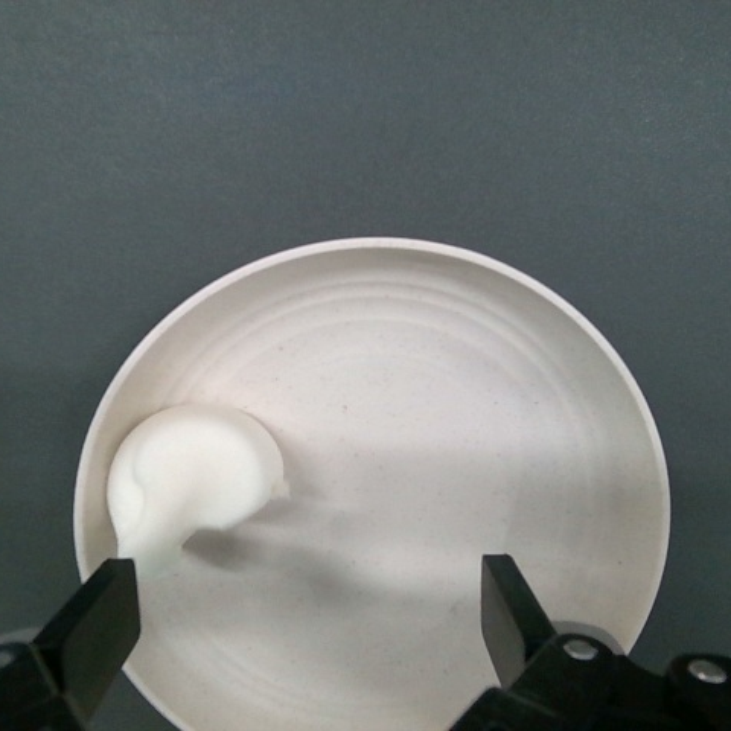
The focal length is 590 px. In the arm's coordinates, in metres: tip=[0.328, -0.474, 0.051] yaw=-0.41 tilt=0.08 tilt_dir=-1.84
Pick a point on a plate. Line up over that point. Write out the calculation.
Plate: pixel (454, 419)
Spot straight below the gripper: (319, 513)
Offset right in the picture: about 0.049 m
Offset up in the picture: about 0.035 m
Picture right, in the arm's axes = (cos(yaw), sin(yaw)) = (cos(-0.41), sin(-0.41)) = (0.917, -0.399)
Picture up, in the arm's axes = (-sin(yaw), cos(yaw)) = (0.399, 0.917)
Move = offset right * picture right + offset up * picture up = 0.049 * (0.917, -0.399) + 0.035 * (0.399, 0.917) = (0.059, 0.013) m
Goal = tip + move = (0.328, -0.474) + (0.059, 0.013) = (0.387, -0.461) m
Distance to move = sqrt(0.059^2 + 0.013^2) = 0.060 m
Lined up before moving (within 0.02 m)? 0.060 >= 0.02, so no
